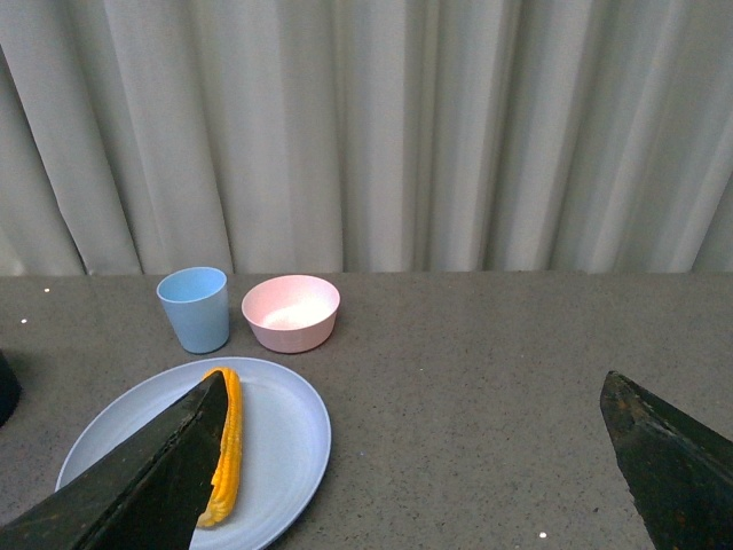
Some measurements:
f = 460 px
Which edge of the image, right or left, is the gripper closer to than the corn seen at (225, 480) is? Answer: right
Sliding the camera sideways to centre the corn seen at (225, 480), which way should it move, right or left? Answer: left
